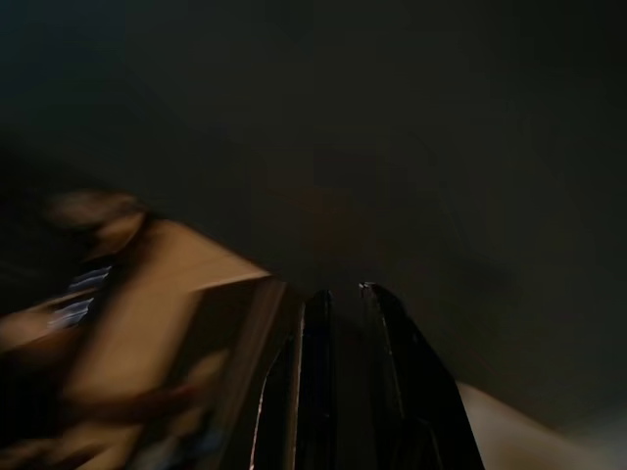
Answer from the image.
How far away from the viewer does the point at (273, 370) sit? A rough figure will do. 3 in.
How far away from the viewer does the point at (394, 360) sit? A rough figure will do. 3 in.
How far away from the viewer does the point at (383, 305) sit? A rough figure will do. 3 in.
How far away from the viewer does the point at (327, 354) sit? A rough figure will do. 3 in.
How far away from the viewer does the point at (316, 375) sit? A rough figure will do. 3 in.
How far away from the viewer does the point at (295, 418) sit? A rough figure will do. 3 in.
